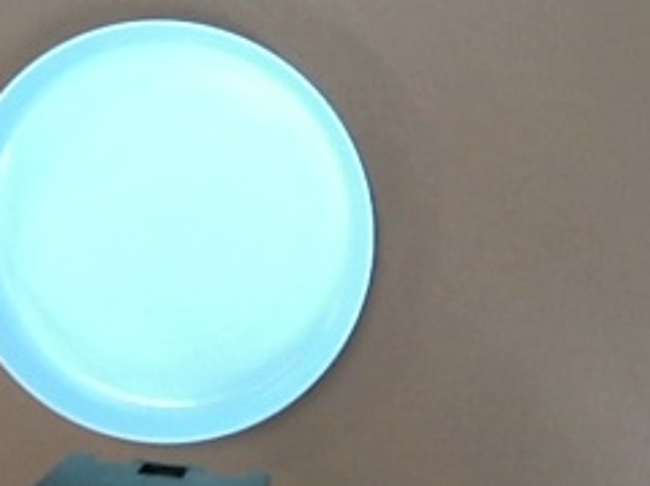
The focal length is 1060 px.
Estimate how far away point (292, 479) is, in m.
0.493
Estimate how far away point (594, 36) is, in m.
0.441
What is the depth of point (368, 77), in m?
0.455
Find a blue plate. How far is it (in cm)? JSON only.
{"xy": [161, 196], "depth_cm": 47.2}
